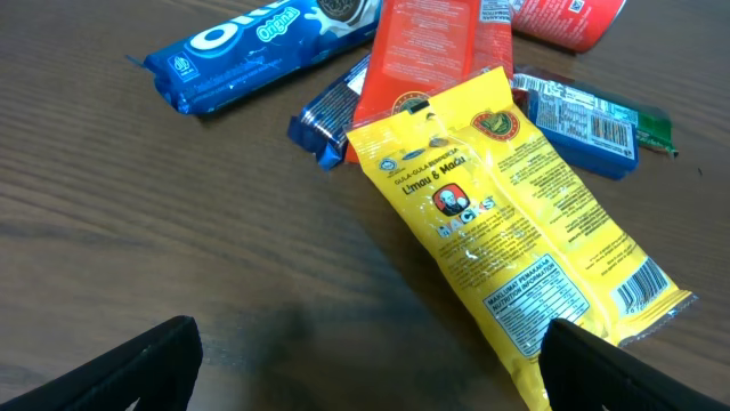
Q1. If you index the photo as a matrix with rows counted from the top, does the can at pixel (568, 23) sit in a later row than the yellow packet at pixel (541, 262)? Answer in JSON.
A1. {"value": "no"}

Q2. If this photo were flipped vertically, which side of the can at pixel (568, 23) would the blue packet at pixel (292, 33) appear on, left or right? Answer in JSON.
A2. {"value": "left"}

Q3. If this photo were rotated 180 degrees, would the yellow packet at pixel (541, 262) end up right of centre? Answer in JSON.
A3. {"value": "no"}

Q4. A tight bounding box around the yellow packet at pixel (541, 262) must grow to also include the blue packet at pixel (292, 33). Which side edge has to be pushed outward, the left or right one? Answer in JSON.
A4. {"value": "left"}

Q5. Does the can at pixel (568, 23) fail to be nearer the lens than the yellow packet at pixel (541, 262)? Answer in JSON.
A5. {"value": "yes"}

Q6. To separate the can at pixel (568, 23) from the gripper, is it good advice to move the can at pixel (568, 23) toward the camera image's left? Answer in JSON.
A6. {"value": "no"}

